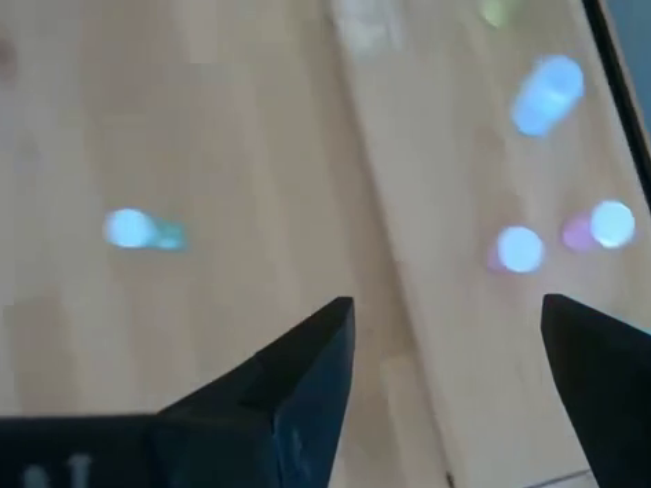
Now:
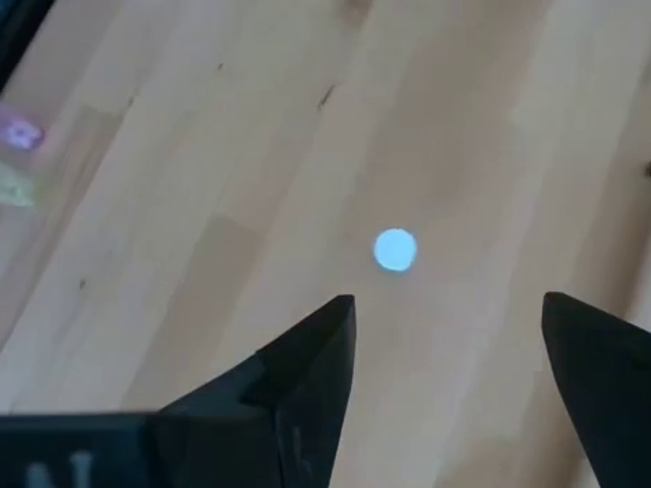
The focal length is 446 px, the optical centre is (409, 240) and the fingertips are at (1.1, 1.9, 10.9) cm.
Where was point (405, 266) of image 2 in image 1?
[169, 246]
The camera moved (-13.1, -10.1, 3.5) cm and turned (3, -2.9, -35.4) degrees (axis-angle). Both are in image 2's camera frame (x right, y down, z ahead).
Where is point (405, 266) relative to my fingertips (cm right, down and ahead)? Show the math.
Match in image 1: (169, 246)
Lens distortion: small
Corrected for the turn = (169, 246) rotated by (-3, 2.9, 35.4) degrees = (230, 138)
Shift in x = 230 − 405 = -175 px
Pixels from centre = 230 − 409 = -179 px
Depth = (focal length × move right − pixels from centre × move ahead) / shift = (446 × (-13.1) − (-179) × 3.5) / (-175) = (-5842.6 − (-626.5)) / (-175) = -5216.1 / (-175) = 29.8 cm
Right of the camera = (x − centre x) × depth / focal length = (405 − 409) × 29.8 / 446 = -0.3 cm
Down from the camera = (y − centre y) × depth / focal length = (266 − 240) × 29.8 / 446 = 1.7 cm
From the fingertips = (right, down, depth) − fingertips = (-0.3, 1.7, 29.8) − (1.1, 1.9, 10.9) = (-1.4, -0.2, 18.9) cm
Between the fingers? no
